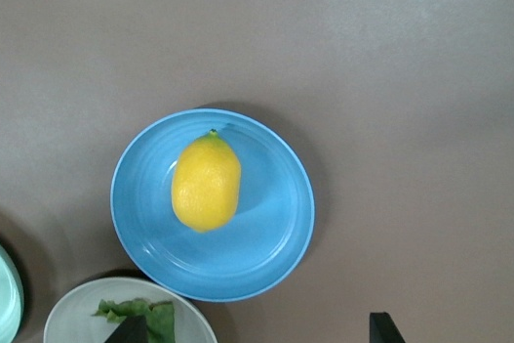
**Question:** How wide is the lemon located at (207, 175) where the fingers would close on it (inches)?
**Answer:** 2 in

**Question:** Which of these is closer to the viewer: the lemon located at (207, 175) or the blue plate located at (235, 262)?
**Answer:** the lemon

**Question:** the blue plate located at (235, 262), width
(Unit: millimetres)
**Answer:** 193 mm

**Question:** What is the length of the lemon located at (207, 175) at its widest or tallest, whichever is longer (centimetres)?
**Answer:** 9 cm

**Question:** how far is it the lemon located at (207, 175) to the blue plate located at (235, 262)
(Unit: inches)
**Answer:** 4 in

